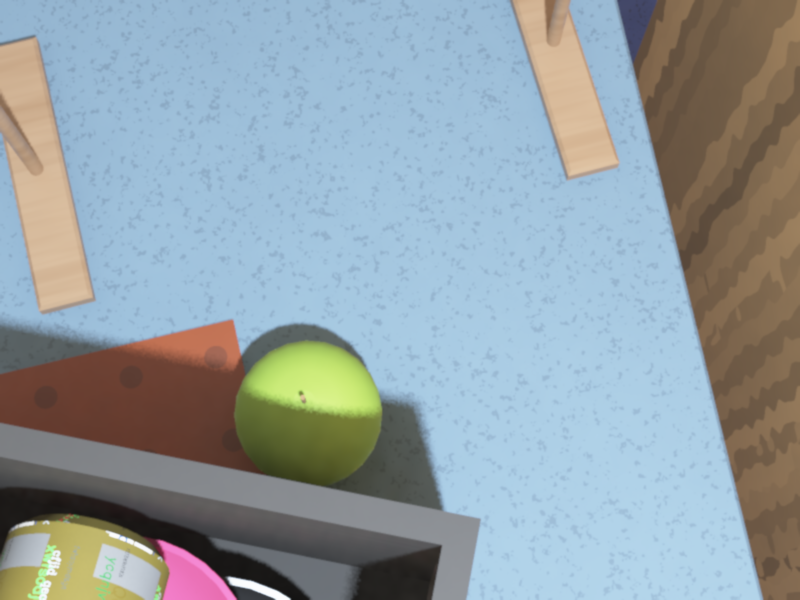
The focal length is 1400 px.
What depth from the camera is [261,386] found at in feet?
2.266

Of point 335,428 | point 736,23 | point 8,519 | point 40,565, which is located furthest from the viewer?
point 736,23

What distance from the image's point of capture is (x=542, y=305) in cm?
76.9

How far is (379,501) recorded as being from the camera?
20.47 inches

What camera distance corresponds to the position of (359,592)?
0.724m

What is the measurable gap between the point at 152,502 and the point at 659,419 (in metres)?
0.295

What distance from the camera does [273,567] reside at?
727 millimetres

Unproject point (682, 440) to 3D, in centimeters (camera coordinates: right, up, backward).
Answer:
(15.2, -7.5, -74.9)

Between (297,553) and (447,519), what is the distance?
217 millimetres

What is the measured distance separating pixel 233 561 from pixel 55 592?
0.578 ft

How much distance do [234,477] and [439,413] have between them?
0.806 ft

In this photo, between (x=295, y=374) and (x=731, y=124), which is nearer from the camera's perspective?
(x=295, y=374)

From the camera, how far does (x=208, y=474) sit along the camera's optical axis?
52.2 cm

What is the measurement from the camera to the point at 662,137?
1148mm

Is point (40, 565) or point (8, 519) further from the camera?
point (8, 519)

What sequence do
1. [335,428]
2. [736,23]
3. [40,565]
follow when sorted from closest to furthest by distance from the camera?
[40,565]
[335,428]
[736,23]

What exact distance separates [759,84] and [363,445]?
0.373 metres

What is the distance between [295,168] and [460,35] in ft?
0.410

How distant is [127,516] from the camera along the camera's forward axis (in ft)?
2.303

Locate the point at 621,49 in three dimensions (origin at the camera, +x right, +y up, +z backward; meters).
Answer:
(0.128, 0.145, -0.808)

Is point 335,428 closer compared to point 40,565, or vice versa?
point 40,565

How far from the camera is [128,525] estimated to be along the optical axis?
0.733 meters

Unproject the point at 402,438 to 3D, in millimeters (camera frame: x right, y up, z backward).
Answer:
(1, -74, -750)
